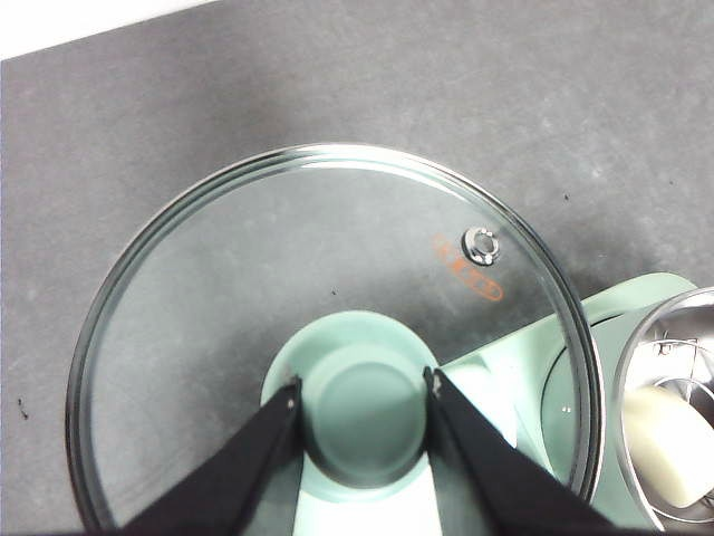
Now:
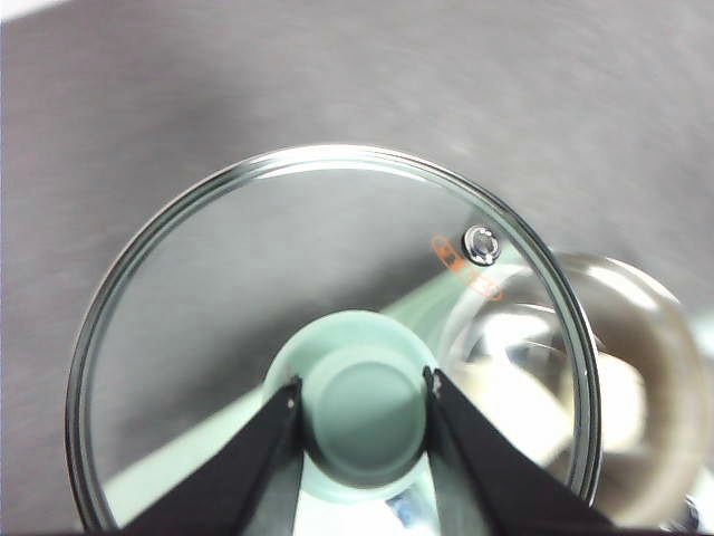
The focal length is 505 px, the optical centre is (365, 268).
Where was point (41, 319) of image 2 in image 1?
[199, 290]
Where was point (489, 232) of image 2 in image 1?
moved
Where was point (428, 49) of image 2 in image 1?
[576, 74]
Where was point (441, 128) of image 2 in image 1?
[582, 152]
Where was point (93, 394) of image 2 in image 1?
moved
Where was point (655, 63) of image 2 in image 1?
out of view
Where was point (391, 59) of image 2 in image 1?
[538, 80]
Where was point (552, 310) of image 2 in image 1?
moved
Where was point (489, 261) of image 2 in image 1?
moved
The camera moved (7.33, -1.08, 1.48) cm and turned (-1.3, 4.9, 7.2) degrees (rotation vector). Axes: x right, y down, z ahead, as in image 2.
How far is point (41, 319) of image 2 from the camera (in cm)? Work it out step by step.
Match in image 1: (199, 290)
Lens distortion: small
With the camera's turn undone = (199, 290) rotated by (1.3, -4.9, -7.2) degrees = (154, 303)
Shift in x = 154 - 41 = 113 px
Pixels from centre = 154 - 365 = -211 px
Depth = (focal length · move right - pixels from centre · move ahead) / shift = (505 · 7.33 - (-211) · 1.48) / 113 = (3701.65 - (-312.28)) / 113 = 4013.93 / 113 = 35.5 cm
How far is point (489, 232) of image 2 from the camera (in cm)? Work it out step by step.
Match in image 1: it moved, so can't triangulate
Depth by eye ≈ 17.6 cm
